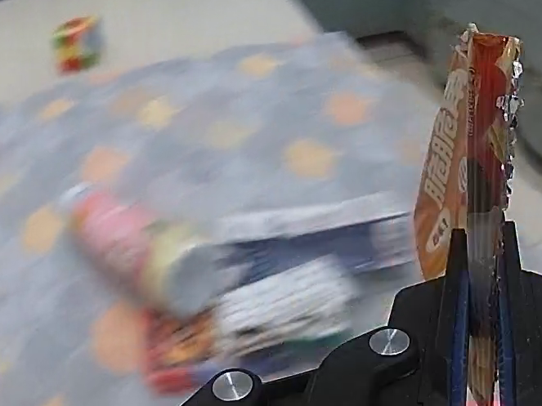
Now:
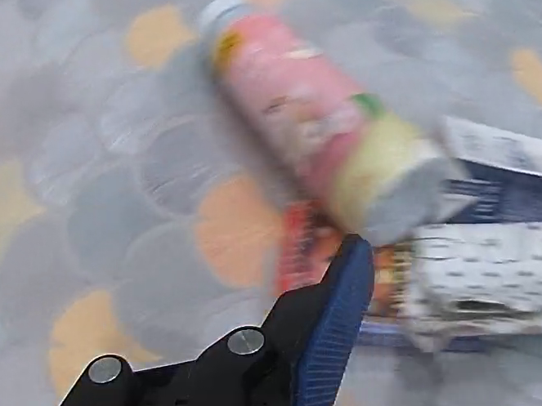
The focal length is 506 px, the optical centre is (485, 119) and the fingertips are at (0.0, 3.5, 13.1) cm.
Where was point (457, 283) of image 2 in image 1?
[242, 324]
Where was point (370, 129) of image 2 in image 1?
[155, 244]
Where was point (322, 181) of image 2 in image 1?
[141, 289]
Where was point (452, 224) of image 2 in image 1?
[241, 287]
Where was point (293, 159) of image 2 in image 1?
[128, 280]
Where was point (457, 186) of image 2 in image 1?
[230, 262]
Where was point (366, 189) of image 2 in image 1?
[154, 284]
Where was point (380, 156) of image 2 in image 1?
[160, 258]
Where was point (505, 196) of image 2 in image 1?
[275, 256]
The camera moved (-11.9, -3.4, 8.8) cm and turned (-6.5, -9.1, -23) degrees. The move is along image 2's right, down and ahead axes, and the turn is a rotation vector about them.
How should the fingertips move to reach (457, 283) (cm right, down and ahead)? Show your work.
Same point in image 1: (242, 324)
Lens distortion: too large to triangulate
Depth by eye ≈ 20.0 cm
Right of the camera ≈ -1.2 cm
Down from the camera ≈ 6.7 cm
From the fingertips = (right, down, depth) - fingertips = (-1.2, 6.7, 20.0) - (0.0, 3.5, 13.1) = (-1.2, 3.2, 6.9) cm
Would the fingertips close on that exact spot? no
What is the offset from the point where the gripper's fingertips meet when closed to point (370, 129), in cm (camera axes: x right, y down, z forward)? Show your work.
Same point in image 1: (155, 244)
Lens distortion: too large to triangulate
Depth by eye ≈ 19.1 cm
Right of the camera = (x - centre x) * depth / focal length = (370 - 485) * 19.1 / 506 = -4.3 cm
Down from the camera = (y - centre y) * depth / focal length = (129 - 119) * 19.1 / 506 = 0.4 cm
From the fingertips = (right, down, depth) - fingertips = (-4.3, 0.4, 19.1) - (0.0, 3.5, 13.1) = (-4.3, -3.1, 6.0) cm
Would the fingertips close on that exact spot? no
